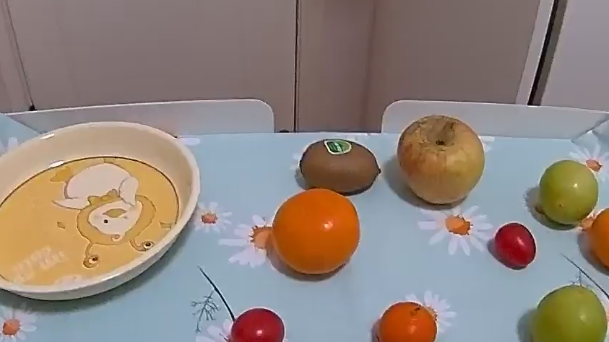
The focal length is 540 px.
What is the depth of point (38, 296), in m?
0.340
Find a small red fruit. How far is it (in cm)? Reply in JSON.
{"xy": [512, 239], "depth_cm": 37.8}
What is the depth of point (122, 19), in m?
1.267
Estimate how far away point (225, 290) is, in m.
0.372
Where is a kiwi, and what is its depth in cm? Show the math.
Pixel: (336, 164)
Edges: (301, 158), (378, 173)
Apparent size = √((378 - 301)² + (173 - 158)²) = 78 px
Actual size ≈ 6.5 cm
Depth = focal length × actual size / apparent size = 540 × 6.5 / 78 = 45.0 cm
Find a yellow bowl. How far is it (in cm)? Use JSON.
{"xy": [83, 206], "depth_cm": 42.6}
